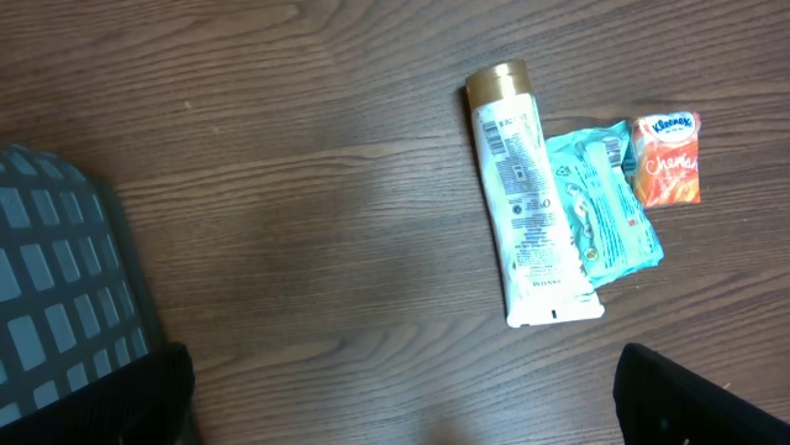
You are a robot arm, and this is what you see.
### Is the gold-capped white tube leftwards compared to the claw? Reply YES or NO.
NO

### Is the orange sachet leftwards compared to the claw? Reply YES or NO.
NO

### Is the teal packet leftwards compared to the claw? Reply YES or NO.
NO

